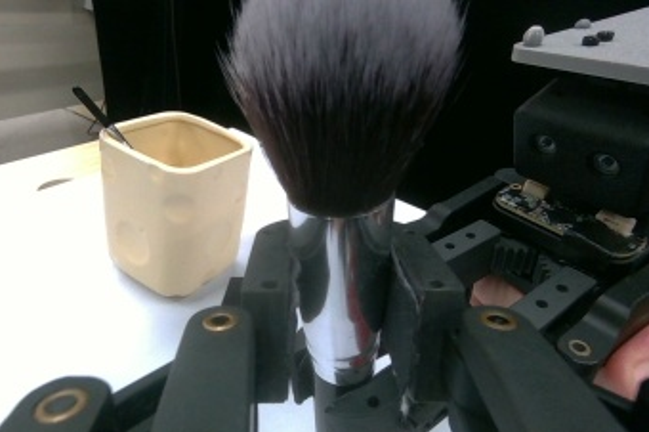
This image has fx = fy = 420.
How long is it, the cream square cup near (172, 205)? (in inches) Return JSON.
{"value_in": 5}
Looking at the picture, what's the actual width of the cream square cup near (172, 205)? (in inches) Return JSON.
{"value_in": 4}
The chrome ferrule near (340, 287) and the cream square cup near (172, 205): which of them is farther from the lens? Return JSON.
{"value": "cream square cup"}
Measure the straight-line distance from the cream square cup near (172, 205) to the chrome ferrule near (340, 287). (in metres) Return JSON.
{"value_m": 0.20}
